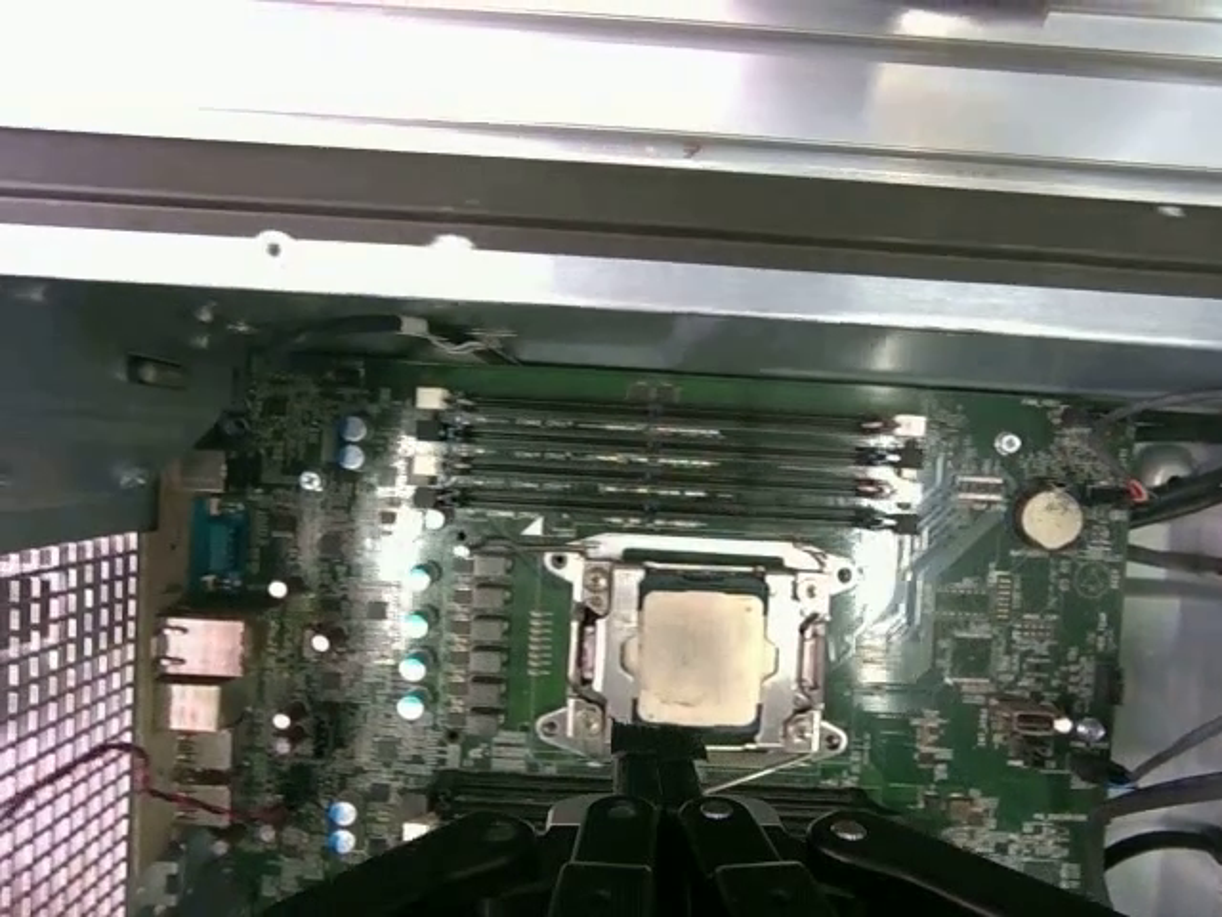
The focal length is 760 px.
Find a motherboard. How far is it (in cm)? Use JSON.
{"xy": [464, 568], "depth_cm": 25.0}
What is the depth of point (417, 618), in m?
0.24
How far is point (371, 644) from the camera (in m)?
0.25
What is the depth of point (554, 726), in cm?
25.1
